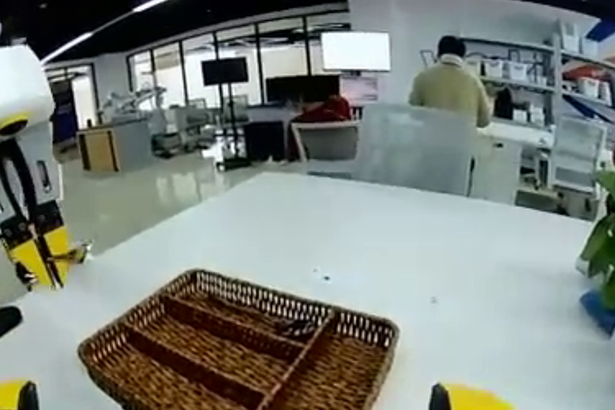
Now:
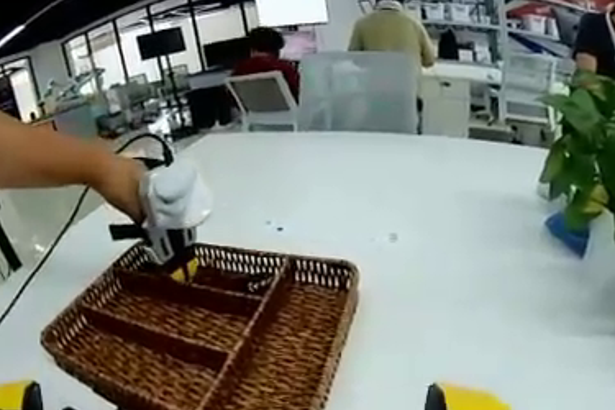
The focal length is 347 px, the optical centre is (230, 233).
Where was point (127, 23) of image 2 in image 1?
[192, 46]
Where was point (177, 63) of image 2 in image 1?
[239, 93]
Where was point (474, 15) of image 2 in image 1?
[531, 75]
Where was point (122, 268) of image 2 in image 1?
[168, 294]
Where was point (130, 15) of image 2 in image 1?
[196, 38]
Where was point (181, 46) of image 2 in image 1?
[244, 77]
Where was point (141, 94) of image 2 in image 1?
[199, 118]
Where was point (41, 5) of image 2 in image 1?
[111, 16]
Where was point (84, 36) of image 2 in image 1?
[149, 53]
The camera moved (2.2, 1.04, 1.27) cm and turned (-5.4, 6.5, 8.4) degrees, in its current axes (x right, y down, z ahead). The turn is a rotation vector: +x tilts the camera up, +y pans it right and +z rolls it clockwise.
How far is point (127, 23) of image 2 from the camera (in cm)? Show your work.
Same point in image 1: (192, 46)
Lens distortion: too large to triangulate
Depth ≈ 553.3 cm
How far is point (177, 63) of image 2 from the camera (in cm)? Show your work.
Same point in image 1: (239, 93)
Lens distortion: too large to triangulate
Depth ≈ 566.2 cm
